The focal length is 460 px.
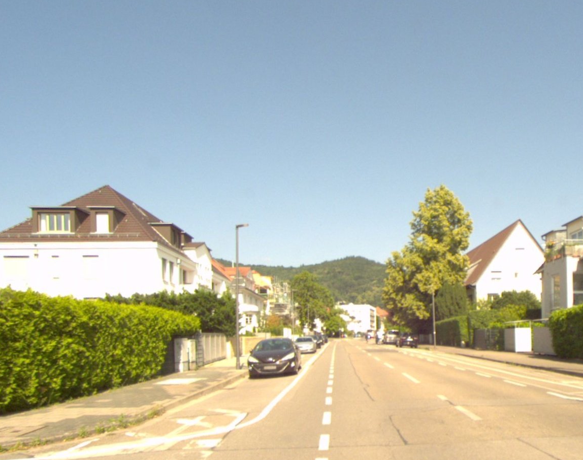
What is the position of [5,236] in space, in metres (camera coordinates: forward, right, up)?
(37.14, -19.34, -1.02)

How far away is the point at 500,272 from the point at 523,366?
38.1 metres

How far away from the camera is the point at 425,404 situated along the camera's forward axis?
374 inches

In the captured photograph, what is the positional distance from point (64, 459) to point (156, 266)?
2911 centimetres

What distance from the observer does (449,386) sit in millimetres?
12396

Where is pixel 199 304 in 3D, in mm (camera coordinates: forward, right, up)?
(28711, -5226, -4534)

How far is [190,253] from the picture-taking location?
4440 centimetres

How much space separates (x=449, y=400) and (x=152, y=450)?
6.63 metres

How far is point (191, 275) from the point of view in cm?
4393

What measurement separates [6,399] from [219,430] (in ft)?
14.2

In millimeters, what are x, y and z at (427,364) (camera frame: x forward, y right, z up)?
(20770, 6602, -6360)

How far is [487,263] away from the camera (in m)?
54.5

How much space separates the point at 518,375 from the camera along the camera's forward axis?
15532 mm

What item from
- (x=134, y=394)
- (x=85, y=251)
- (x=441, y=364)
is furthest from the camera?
(x=85, y=251)

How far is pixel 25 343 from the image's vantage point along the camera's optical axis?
9.99 m

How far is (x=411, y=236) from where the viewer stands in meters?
56.0

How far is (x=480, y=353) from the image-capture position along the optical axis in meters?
28.8

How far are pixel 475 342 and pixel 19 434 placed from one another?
34.3m

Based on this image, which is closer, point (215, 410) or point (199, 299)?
point (215, 410)

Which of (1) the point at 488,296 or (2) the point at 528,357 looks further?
(1) the point at 488,296

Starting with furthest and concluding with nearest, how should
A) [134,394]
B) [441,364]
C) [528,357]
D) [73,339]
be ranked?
[528,357] → [441,364] → [134,394] → [73,339]

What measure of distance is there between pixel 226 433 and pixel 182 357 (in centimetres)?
1252
